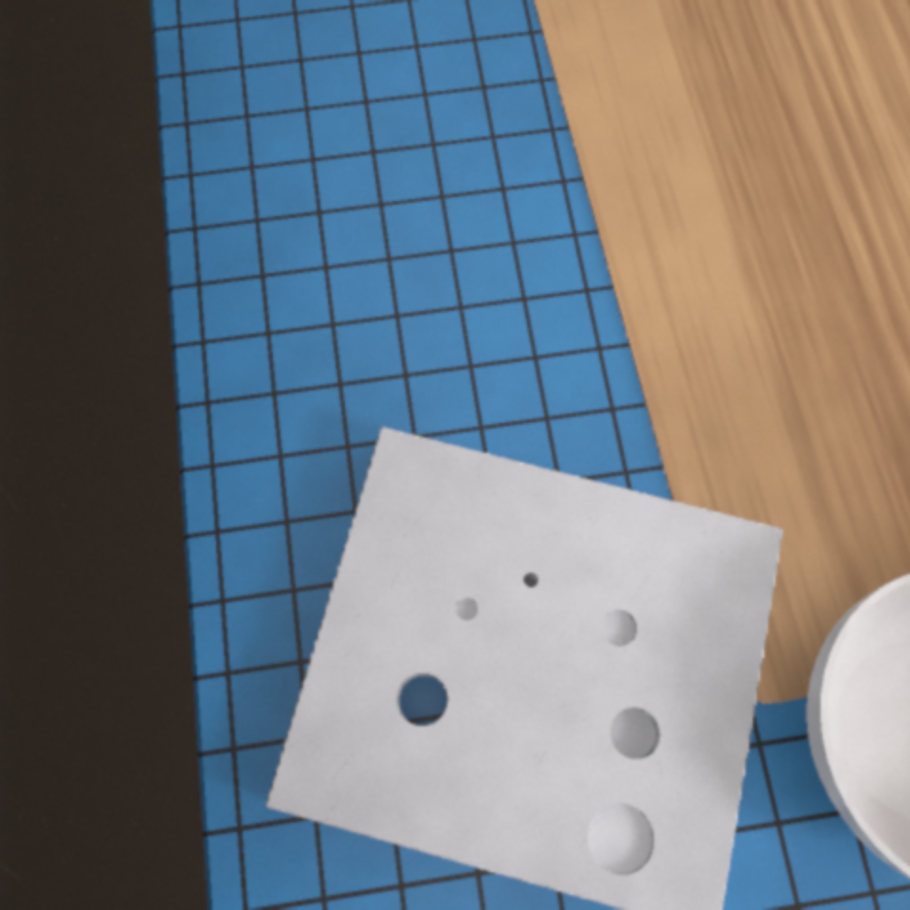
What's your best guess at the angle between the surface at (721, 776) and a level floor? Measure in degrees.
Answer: about 0°
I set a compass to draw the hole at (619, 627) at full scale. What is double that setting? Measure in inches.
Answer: about 0.5 inches
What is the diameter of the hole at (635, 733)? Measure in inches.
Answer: about 0.6 inches
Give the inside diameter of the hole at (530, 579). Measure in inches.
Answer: about 0.2 inches
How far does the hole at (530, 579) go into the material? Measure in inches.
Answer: about 0.4 inches
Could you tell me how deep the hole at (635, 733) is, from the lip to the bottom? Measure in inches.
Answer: about 0.3 inches
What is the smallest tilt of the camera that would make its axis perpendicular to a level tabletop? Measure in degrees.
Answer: about 17°
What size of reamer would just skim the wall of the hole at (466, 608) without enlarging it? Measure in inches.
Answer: about 0.3 inches
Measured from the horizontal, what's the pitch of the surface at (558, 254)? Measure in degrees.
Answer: about 0°
